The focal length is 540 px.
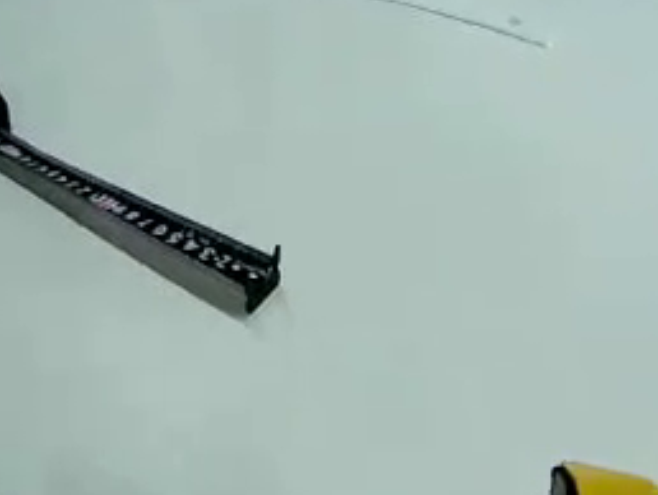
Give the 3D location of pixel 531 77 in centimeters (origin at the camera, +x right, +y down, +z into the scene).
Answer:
(17.8, -14.2, 42.7)

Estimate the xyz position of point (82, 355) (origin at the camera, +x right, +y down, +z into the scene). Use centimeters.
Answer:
(-10.5, 4.8, 21.3)

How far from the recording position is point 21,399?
194mm

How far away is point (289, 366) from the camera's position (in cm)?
22.2

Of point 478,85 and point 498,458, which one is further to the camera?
point 478,85

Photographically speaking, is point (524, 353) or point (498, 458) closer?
point (498, 458)

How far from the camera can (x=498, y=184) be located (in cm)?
31.6

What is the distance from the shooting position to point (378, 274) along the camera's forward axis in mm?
261

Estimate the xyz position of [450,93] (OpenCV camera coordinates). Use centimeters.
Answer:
(9.4, -11.6, 39.2)

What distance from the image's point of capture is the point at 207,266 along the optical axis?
0.778 ft

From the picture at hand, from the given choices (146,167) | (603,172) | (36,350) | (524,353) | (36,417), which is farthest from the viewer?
(603,172)

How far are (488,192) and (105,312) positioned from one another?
222mm

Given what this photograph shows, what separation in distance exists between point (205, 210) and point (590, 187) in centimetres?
24.4

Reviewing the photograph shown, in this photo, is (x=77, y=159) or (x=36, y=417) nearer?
(x=36, y=417)

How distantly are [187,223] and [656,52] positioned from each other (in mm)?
583

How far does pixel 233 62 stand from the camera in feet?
1.335

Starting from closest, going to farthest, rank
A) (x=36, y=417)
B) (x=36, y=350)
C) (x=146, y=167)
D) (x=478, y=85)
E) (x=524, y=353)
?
1. (x=36, y=417)
2. (x=36, y=350)
3. (x=524, y=353)
4. (x=146, y=167)
5. (x=478, y=85)

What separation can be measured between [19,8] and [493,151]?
0.536 metres

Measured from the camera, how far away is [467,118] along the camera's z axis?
36.8cm

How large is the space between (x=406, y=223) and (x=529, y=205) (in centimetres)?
8.1

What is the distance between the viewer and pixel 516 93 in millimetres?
405

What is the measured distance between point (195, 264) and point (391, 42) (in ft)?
1.016

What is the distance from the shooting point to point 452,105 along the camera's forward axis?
1.244 feet
